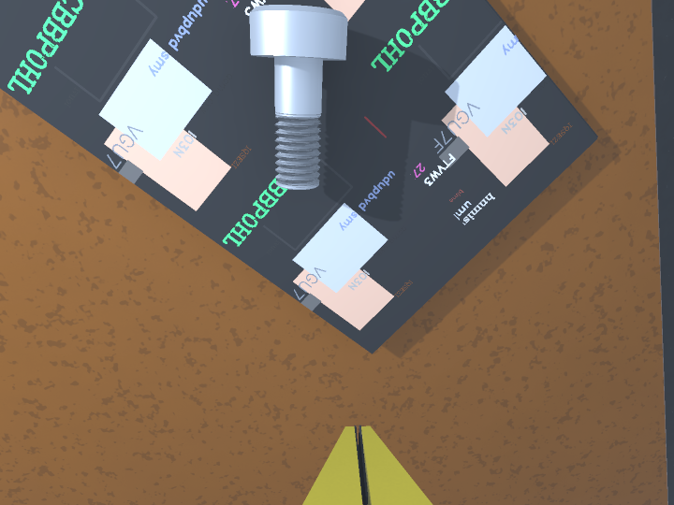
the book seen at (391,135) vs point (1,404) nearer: the book seen at (391,135)
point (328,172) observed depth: 8.3 inches
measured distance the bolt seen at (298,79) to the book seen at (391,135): 2.3 inches
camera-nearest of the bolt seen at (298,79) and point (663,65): the bolt seen at (298,79)
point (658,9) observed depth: 40.1 inches
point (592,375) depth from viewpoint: 11.5 inches
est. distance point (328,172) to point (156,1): 4.0 inches
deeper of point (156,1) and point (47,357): point (47,357)
